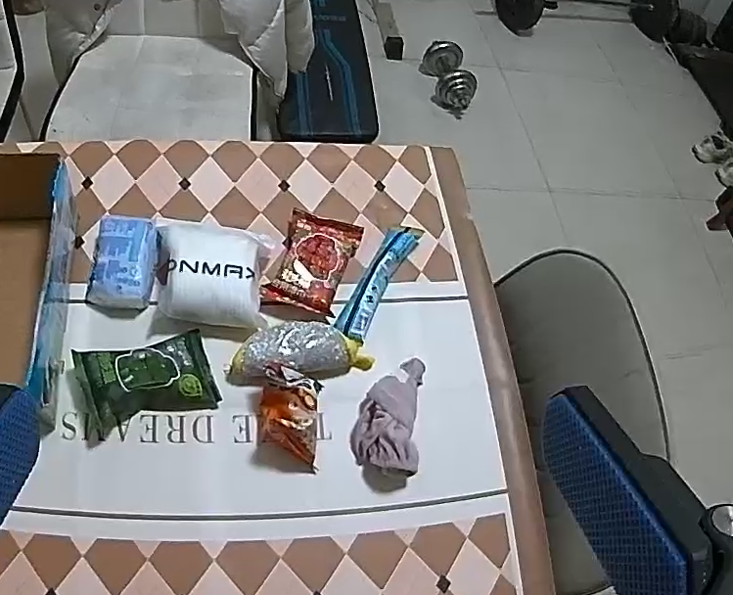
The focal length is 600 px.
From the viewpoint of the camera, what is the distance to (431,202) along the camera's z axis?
0.74 m

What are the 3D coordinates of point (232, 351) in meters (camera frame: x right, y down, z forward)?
(-0.135, 0.057, 0.601)

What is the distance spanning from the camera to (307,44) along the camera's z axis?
1.40 m

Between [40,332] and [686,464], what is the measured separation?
154.6 centimetres

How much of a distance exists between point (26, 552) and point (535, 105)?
2013mm

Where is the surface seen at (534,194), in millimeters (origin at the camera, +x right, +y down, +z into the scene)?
(521, -304, 1777)

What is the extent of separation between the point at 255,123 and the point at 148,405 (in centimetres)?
79.1

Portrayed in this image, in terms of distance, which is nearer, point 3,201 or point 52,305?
point 52,305

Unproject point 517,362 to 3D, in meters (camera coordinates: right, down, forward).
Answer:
(0.169, 0.075, 0.658)

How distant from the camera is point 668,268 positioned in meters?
1.74

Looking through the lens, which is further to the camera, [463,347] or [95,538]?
[463,347]

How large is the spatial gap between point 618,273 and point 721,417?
0.54m

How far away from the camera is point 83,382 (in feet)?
1.73

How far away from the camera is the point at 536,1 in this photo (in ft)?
6.71

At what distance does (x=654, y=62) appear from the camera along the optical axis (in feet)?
7.74

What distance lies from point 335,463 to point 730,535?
1.675 ft

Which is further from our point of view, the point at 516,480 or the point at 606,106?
the point at 606,106

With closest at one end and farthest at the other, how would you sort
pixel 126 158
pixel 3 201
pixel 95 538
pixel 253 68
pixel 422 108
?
1. pixel 95 538
2. pixel 3 201
3. pixel 126 158
4. pixel 253 68
5. pixel 422 108

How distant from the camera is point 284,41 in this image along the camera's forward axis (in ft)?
4.20

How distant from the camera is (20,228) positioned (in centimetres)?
60.0

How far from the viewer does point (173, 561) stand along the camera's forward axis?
19.16 inches

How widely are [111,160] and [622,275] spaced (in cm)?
148.3

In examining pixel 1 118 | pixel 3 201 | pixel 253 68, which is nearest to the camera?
pixel 3 201
